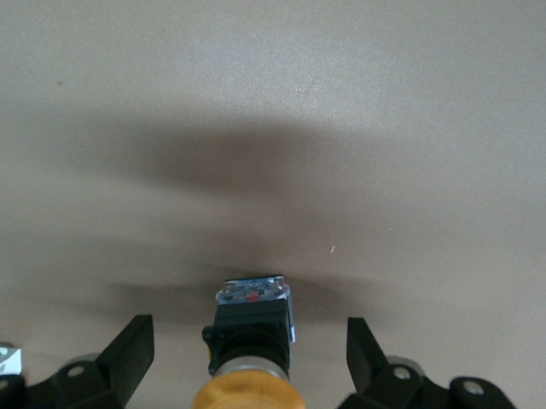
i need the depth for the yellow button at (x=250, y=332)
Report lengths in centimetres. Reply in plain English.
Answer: In camera coordinates, the yellow button at (x=250, y=332) has a depth of 13.3 centimetres.
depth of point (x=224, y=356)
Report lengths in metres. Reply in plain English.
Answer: Along the camera's viewing axis, point (x=224, y=356) is 0.122 metres out.
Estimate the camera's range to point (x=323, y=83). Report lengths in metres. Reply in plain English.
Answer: The range from the camera to point (x=323, y=83) is 0.155 metres.
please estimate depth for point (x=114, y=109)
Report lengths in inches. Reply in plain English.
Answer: Point (x=114, y=109) is at a depth of 6.1 inches.
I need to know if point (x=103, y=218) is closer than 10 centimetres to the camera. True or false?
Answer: False.
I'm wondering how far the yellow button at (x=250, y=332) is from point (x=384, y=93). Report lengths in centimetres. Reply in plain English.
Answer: The segment joining point (x=384, y=93) and the yellow button at (x=250, y=332) has a length of 12.4 centimetres.
